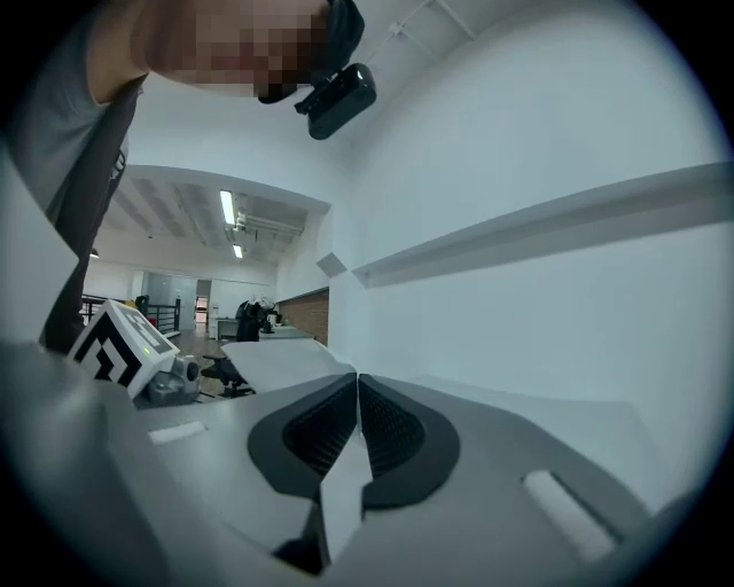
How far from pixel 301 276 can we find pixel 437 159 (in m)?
2.856

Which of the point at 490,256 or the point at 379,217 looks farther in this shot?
the point at 379,217

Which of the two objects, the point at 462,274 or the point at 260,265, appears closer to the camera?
the point at 462,274

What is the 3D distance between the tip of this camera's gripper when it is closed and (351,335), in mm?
1322

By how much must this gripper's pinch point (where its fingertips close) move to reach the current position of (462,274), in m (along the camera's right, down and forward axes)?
(0.514, -0.129, 0.721)

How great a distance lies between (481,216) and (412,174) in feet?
1.855

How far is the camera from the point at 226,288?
4998 millimetres

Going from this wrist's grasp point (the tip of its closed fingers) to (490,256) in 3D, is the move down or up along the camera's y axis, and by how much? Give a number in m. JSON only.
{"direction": "up", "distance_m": 0.210}

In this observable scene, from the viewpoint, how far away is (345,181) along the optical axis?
1.641 meters

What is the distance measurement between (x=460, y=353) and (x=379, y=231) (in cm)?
93.2

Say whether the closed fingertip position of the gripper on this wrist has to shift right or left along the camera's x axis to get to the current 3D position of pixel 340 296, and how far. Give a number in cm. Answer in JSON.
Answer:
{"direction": "left", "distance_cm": 21.7}

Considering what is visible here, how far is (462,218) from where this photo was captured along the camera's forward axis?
0.685 m

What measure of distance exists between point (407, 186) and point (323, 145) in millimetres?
1296

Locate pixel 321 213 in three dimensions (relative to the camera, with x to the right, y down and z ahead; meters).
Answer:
(-0.451, -0.785, 1.686)

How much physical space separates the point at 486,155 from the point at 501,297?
65.2 centimetres

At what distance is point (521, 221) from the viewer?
0.554 m

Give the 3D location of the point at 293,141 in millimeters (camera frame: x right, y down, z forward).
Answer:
(-722, -1482, 1345)

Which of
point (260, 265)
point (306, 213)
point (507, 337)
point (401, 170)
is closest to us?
point (507, 337)

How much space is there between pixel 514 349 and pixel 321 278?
2090mm

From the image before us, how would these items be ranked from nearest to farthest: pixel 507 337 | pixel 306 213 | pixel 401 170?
pixel 507 337 → pixel 401 170 → pixel 306 213

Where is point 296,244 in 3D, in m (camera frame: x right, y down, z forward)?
(-1.567, -1.015, 3.732)

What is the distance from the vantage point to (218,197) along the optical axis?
2.565 meters

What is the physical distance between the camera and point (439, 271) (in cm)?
94.7

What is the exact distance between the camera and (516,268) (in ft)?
2.000

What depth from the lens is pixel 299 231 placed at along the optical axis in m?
3.378

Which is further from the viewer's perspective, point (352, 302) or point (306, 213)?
point (306, 213)

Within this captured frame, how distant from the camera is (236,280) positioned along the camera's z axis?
5.198 metres
